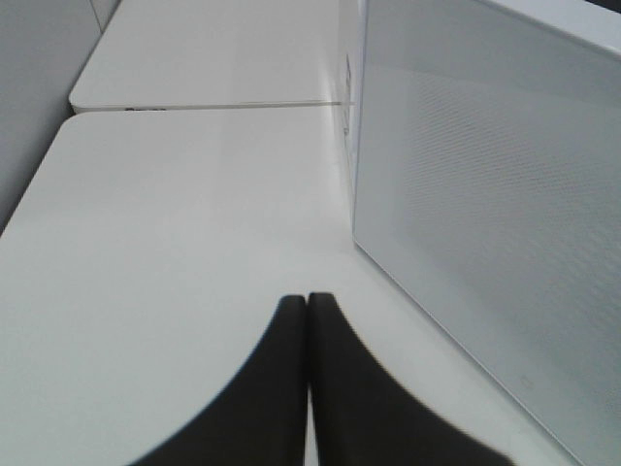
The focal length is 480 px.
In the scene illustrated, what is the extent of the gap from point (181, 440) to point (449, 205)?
25.9 centimetres

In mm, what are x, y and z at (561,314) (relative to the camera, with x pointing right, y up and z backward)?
(137, -55, -261)

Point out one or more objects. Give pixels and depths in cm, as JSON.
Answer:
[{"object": "door", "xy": [495, 213], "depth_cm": 26.9}]

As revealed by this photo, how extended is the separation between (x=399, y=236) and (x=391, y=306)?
0.07 metres

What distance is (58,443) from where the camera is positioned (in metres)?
0.33

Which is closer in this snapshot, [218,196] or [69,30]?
[218,196]

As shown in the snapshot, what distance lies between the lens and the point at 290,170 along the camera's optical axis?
1.710 feet

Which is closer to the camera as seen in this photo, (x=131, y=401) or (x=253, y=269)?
(x=131, y=401)

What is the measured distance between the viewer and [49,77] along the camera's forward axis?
1.984 feet

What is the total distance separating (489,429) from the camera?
32.7 cm

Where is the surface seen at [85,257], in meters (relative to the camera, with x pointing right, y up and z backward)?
(-0.205, -0.042, -0.444)

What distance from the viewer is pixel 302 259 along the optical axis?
1.425 ft

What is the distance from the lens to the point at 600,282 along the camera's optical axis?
23.1 centimetres

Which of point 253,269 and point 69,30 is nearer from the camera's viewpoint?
point 253,269

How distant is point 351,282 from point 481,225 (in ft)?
0.52

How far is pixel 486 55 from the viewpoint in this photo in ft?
0.75

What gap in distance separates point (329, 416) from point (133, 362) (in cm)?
34.0

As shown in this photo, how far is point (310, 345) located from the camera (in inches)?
3.80
